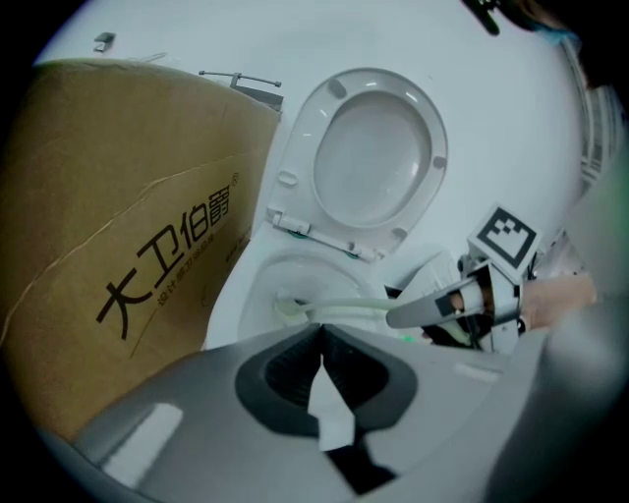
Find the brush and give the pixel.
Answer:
[346,306]

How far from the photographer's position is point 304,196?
0.309 m

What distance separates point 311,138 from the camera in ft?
0.778

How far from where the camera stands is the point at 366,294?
0.369m

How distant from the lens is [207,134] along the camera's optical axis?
155 mm

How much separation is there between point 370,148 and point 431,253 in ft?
2.484

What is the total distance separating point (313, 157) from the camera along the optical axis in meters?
0.258

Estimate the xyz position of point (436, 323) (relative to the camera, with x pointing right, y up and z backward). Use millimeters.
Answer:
(118, -72, -115)

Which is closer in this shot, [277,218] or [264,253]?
[264,253]

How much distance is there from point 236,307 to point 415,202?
16.50 inches

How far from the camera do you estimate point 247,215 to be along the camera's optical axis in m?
0.506

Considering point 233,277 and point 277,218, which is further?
point 277,218

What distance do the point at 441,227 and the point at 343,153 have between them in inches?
27.02

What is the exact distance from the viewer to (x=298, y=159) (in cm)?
26.1

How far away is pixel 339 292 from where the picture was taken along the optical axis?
0.419 m

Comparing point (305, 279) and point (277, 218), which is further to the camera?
point (305, 279)

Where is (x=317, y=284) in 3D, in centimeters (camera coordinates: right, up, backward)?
(0.1, -9.8, -42.7)

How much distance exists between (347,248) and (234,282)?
285mm
